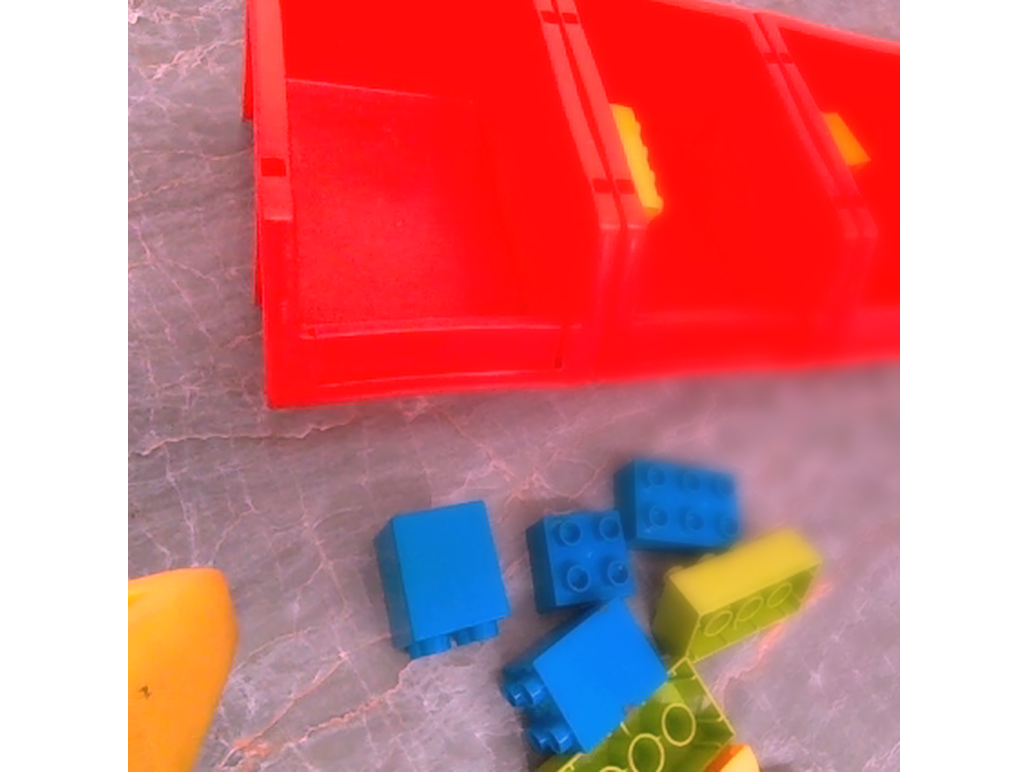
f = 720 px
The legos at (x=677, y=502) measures three centimetres across.
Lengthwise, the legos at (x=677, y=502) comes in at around five centimetres.
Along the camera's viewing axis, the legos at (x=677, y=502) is twenty-nine centimetres out.
